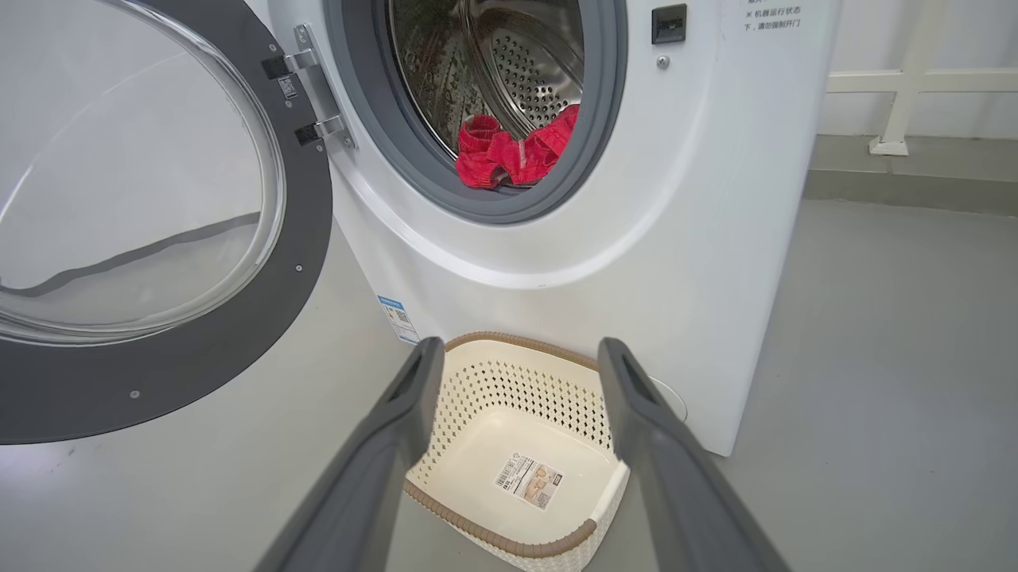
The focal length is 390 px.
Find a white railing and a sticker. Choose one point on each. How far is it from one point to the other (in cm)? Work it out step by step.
White railing: at (913, 80), depth ~ 76.6 cm
Sticker: at (528, 479), depth ~ 50.5 cm
Offset in the image plane ~ 105.5 cm
Depth offset = 76.6 - 50.5 = 26.1 cm
Distance = sqrt(offset in the image plane**2 + depth offset**2) = sqrt(105.5**2 + 26.1**2) = 108.7 cm
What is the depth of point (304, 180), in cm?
47.9
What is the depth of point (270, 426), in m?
0.700
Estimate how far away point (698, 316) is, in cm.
36.3
